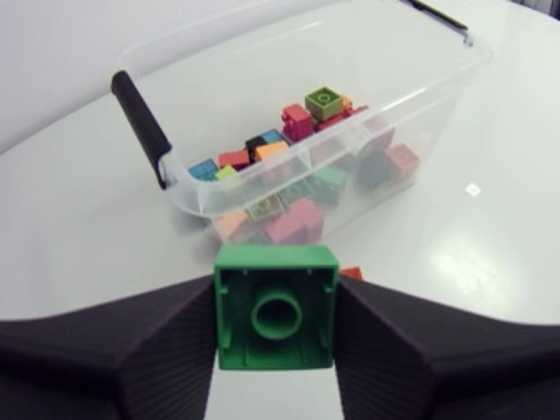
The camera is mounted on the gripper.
The real-world distance between the green brick at (277,305) and the surface at (527,210) is approximately 40.2 centimetres.
The real-world distance between the surface at (209,67) and the black handle at (142,124) is approximately 13.7 centimetres.
The real-world distance between the surface at (17,50) and the surface at (347,302) is approximately 54.4 centimetres.
The real-world distance between the surface at (484,59) and the surface at (342,30) is approximately 17.9 centimetres.
Between the black handle at (142,124) and the green brick at (277,305), the one lying at greater depth is the black handle.
